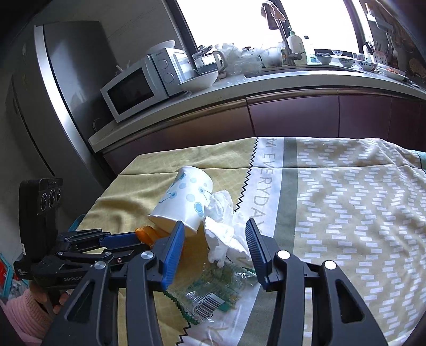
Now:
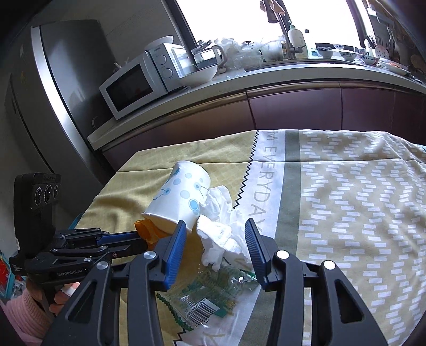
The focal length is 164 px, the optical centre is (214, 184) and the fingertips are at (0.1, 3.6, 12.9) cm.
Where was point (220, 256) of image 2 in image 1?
[224, 254]
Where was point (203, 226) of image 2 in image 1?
[210, 226]
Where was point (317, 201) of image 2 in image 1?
[312, 205]
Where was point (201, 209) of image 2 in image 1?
[206, 211]
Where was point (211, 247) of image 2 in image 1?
[217, 245]
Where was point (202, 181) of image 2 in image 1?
[206, 186]
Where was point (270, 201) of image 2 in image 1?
[268, 204]
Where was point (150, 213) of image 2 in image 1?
[157, 215]
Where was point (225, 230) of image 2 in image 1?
[229, 230]
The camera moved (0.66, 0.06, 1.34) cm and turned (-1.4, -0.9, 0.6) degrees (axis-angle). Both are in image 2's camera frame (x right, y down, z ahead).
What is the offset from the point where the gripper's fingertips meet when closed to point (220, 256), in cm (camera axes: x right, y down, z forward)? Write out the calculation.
Match in image 1: (224, 254)
Lens distortion: small
Corrected for the turn = (224, 254) rotated by (1.4, 0.9, -0.6) degrees = (227, 249)
Parallax in x = 227 - 220 = 7 px, too small to triangulate
Estimated depth ~ 11.4 cm
Right of the camera ~ 0.4 cm
Down from the camera ~ 5.4 cm
From the fingertips = (right, down, depth) - fingertips = (0.4, 5.4, 11.4) - (0.1, 3.6, 12.9) = (0.3, 1.8, -1.5) cm
If I closed now, would that point be between the fingertips? maybe
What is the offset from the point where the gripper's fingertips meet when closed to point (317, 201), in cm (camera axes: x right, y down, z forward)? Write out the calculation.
Match in image 1: (312, 205)
Lens distortion: too large to triangulate
Estimated depth ~ 14.9 cm
Right of the camera ~ 10.9 cm
Down from the camera ~ 1.8 cm
From the fingertips = (right, down, depth) - fingertips = (10.9, 1.8, 14.9) - (0.1, 3.6, 12.9) = (10.8, -1.8, 2.0) cm
If I closed now, would that point be between the fingertips? no
